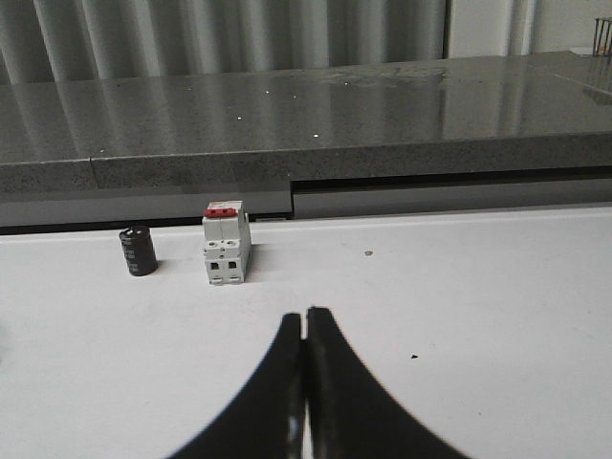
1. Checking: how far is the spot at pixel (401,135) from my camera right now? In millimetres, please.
555
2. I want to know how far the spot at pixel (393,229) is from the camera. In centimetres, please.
55.7
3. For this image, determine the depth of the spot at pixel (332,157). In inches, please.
21.1
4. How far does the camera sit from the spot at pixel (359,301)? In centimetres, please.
43.3
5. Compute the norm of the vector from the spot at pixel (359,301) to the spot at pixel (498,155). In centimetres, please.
24.3
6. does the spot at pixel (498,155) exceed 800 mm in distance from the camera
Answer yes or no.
No
